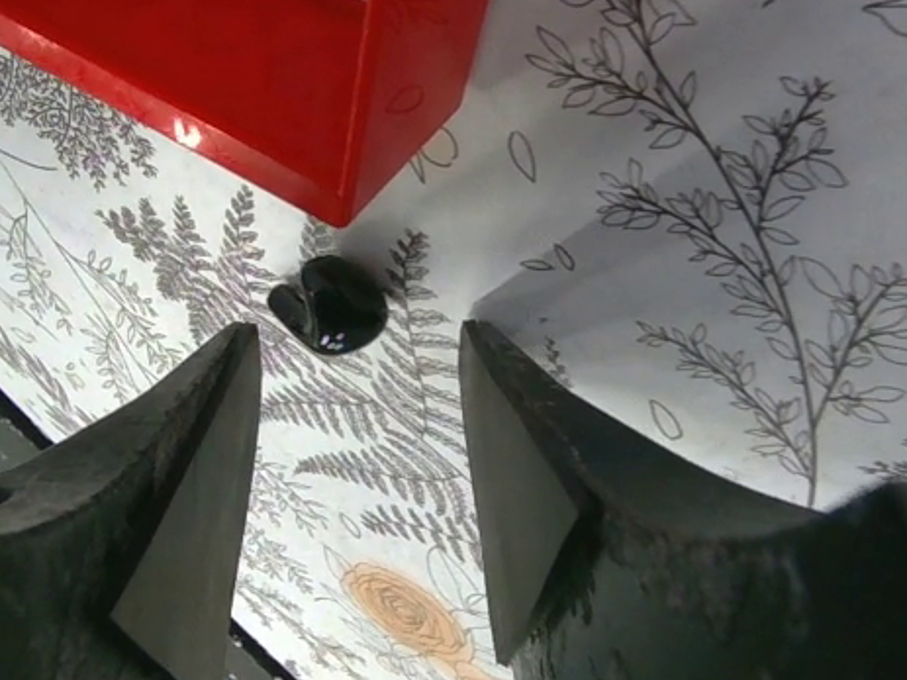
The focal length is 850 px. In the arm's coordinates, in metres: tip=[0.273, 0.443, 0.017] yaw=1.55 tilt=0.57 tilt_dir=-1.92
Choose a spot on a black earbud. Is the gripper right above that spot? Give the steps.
Black earbud: pixel (330, 302)
Where the gripper would land: (379, 313)
Error right in the image ≈ -0.009 m
Error up in the image ≈ 0.002 m
Image right, in the arm's axes = (cos(yaw), sin(yaw)) = (cos(1.55), sin(1.55)) = (0.021, 1.000)
Image up, in the arm's axes = (-sin(yaw), cos(yaw)) = (-1.000, 0.021)
Move = error right × image right + error up × image up = -0.009 × (0.021, 1.000) + 0.002 × (-1.000, 0.021) = (-0.002, -0.009) m
Goal = tip + move = (0.273, 0.443) + (-0.002, -0.009) = (0.271, 0.434) m
Distance to move = √((-0.002)² + (-0.009)²) = 0.009 m
Lined up (within 0.02 m)? 0.009 < 0.02, so yes
